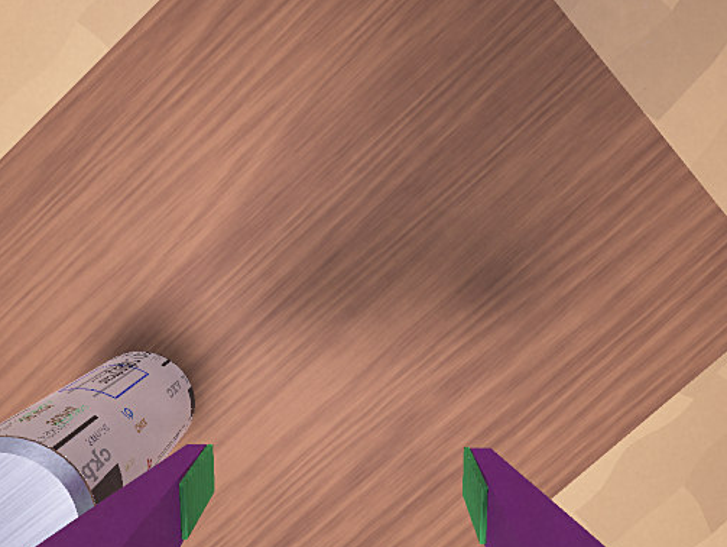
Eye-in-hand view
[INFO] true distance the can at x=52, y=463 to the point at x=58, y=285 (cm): 14.8
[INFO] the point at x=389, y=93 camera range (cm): 27.3
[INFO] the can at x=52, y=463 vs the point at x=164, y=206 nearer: can at x=52, y=463
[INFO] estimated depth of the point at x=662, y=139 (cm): 28.2
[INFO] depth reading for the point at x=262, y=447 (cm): 29.5
